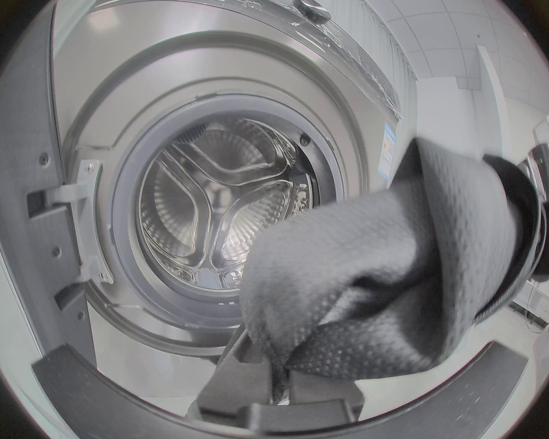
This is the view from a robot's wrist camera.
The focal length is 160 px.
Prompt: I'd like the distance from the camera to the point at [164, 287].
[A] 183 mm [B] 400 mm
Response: [A]

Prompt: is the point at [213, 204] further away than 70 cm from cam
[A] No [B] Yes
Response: [A]

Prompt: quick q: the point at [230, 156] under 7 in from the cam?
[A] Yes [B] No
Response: [B]

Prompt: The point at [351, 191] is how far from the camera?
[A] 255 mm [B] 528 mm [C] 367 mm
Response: [A]

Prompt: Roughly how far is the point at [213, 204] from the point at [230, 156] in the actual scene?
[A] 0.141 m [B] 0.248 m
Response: [A]

